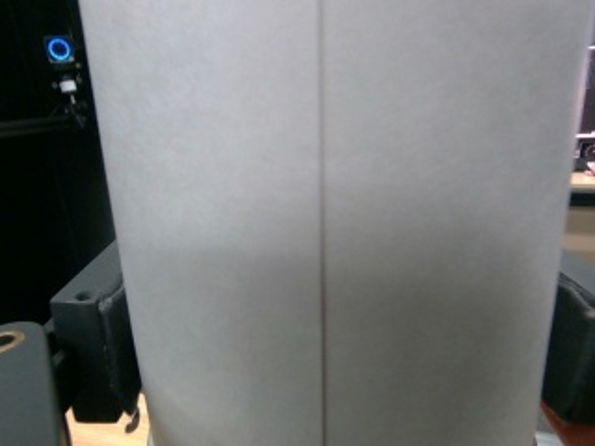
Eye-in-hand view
the surface at (66, 45) further than 50 cm from cam
True or false?
True.

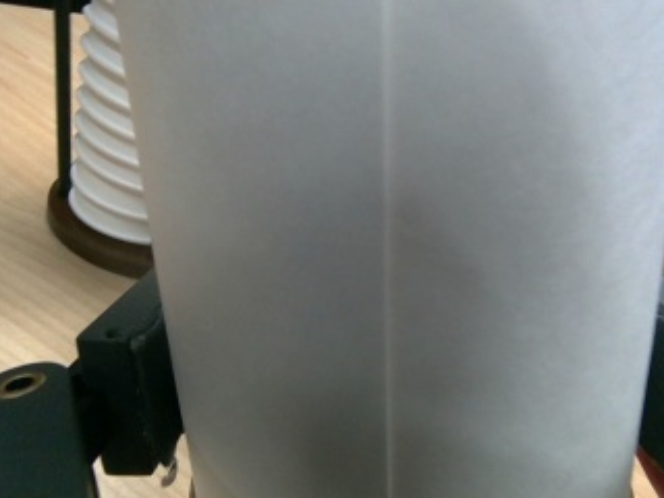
the surface at (486, 374) further than 7 cm from cam
True or false?
False.

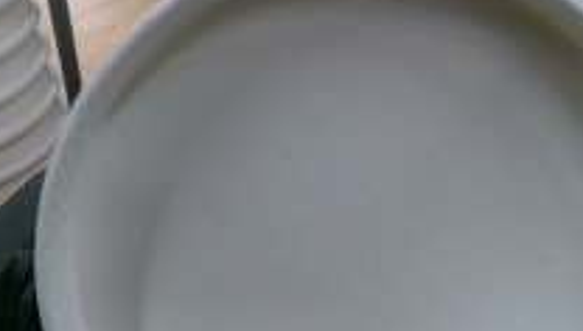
the surface at (463, 321) further than 15 cm from cam
True or false?
False.

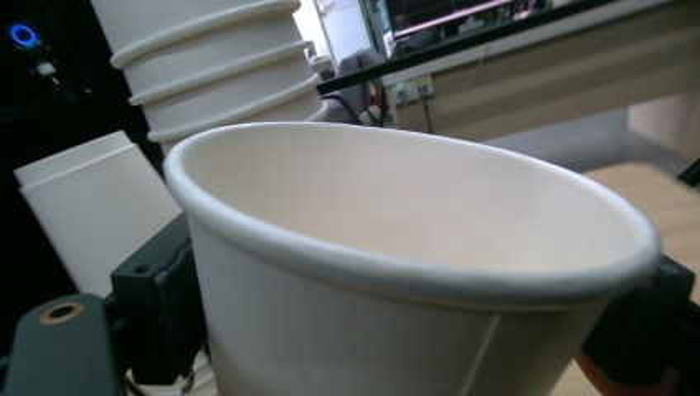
the surface at (98, 65) further than 200 cm from cam
True or false?
False.

